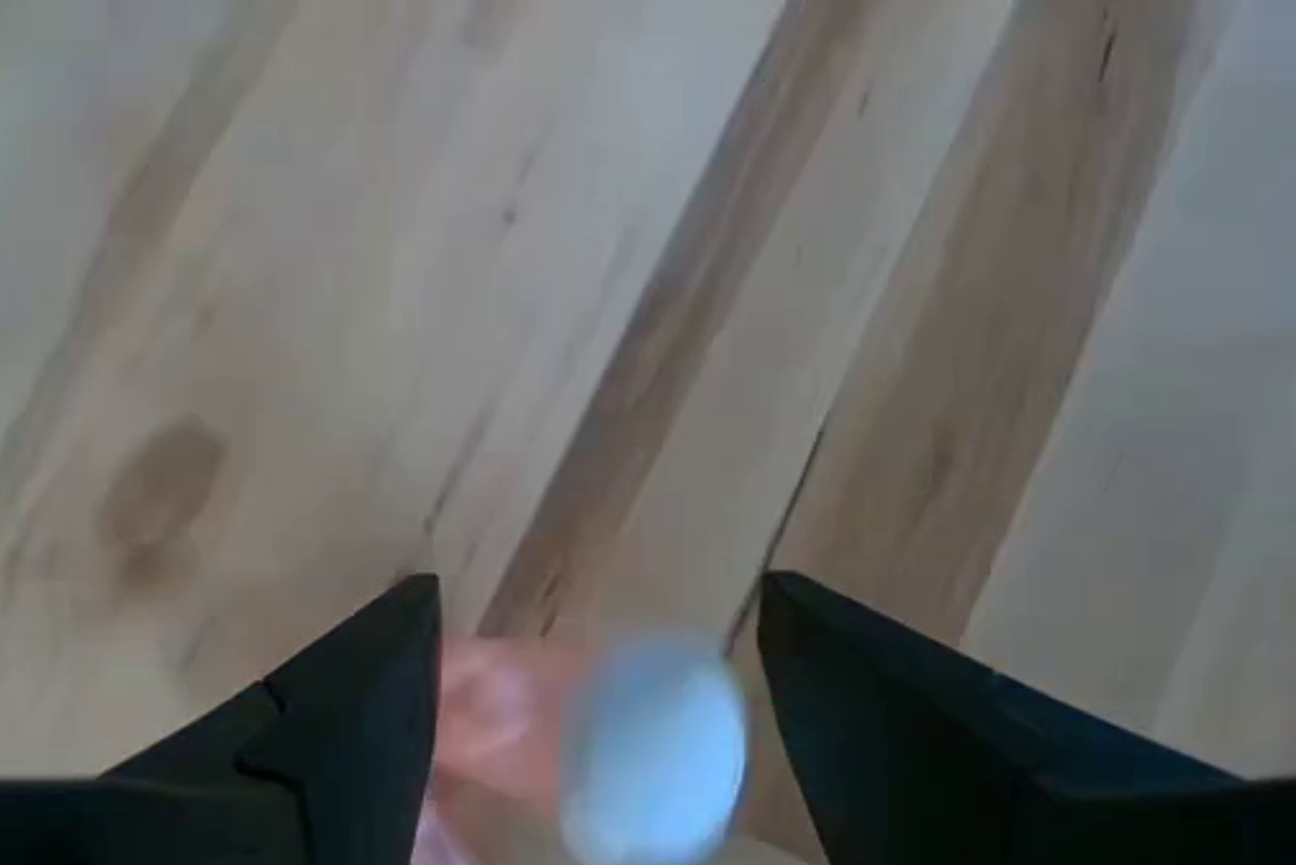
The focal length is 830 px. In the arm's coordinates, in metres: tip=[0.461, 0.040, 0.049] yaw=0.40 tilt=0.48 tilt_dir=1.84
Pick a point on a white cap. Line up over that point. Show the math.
White cap: at (658, 722)
Going straight down, the gripper lands at: (569, 591)
Error right in the image ~ 0.017 m
Error up in the image ~ -0.024 m
Image right, in the arm's axes = (cos(yaw), sin(yaw)) = (cos(0.40), sin(0.40)) = (0.921, 0.389)
Image up, in the arm's axes = (-sin(yaw), cos(yaw)) = (-0.389, 0.921)
Move = error right * image right + error up * image up = 0.017 * (0.921, 0.389) + (-0.024) * (-0.389, 0.921) = (0.025, -0.015) m
New position = tip + move = (0.461, 0.040) + (0.025, -0.015) = (0.486, 0.025) m
Length of the move = sqrt(0.025**2 + (-0.015)**2) = 0.029 m
Lined up already (within 0.02 m)? 0.029 >= 0.02, so no
